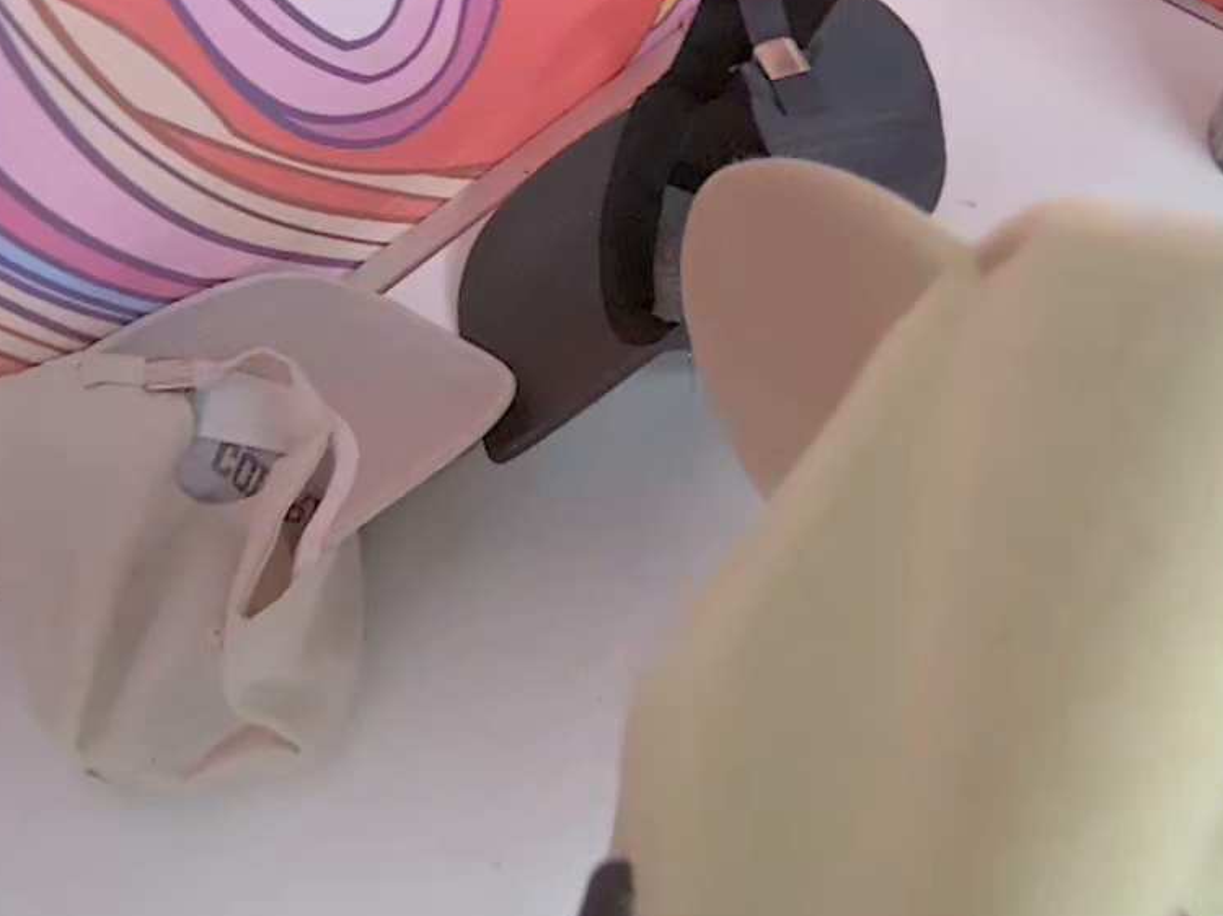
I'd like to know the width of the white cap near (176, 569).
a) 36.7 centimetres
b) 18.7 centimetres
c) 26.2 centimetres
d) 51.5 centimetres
b) 18.7 centimetres
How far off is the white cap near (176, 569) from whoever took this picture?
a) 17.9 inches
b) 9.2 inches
a) 17.9 inches
